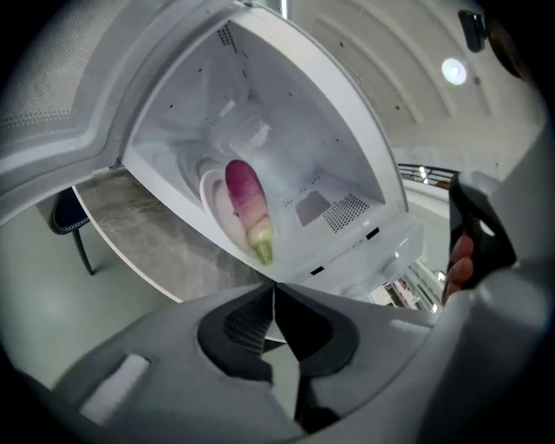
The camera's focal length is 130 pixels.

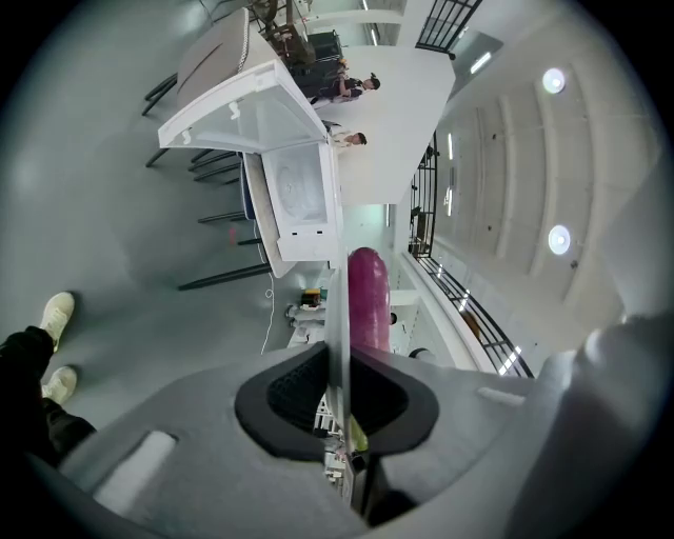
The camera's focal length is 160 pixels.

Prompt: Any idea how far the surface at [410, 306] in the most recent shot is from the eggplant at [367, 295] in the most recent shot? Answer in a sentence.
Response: The surface at [410, 306] in the most recent shot and the eggplant at [367, 295] in the most recent shot are 3.707 m apart.

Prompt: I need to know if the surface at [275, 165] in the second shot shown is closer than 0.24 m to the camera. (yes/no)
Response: no

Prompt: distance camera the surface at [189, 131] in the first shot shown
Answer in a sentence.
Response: The distance from the camera to the surface at [189, 131] in the first shot shown is 0.204 m.

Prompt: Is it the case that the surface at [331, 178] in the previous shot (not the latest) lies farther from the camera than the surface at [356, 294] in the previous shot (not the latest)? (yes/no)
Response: yes

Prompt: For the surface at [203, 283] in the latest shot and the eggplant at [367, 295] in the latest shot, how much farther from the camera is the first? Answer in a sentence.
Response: Subtracting the depth of the eggplant at [367, 295] in the latest shot from that of the surface at [203, 283] in the latest shot gives 0.585 m.

